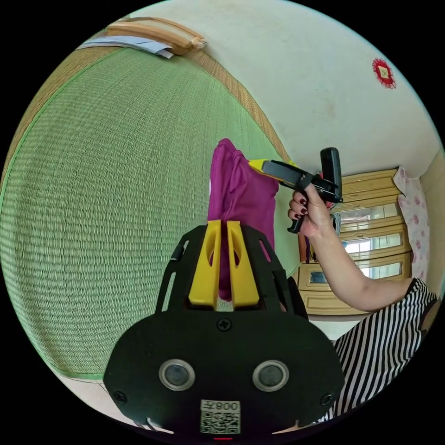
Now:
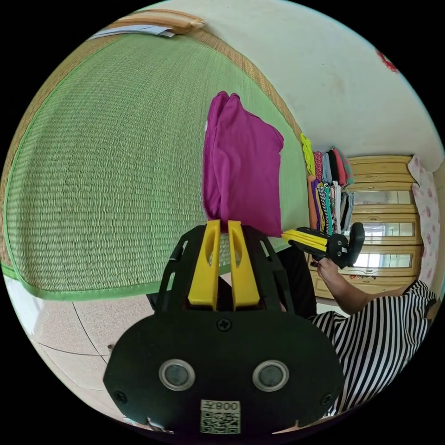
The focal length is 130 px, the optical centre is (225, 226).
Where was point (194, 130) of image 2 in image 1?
[196, 195]
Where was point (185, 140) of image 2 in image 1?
[188, 212]
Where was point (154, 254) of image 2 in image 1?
hidden
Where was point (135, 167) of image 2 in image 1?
[141, 259]
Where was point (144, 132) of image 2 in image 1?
[143, 211]
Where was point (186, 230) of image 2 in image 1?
hidden
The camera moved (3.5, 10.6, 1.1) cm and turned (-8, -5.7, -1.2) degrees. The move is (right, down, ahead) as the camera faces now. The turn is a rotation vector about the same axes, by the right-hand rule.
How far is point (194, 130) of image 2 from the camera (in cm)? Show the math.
In image 1: (196, 195)
Lens distortion: too large to triangulate
Depth by eye ≈ 22.1 cm
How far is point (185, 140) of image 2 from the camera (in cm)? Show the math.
In image 1: (188, 212)
Lens distortion: too large to triangulate
Depth by eye ≈ 20.9 cm
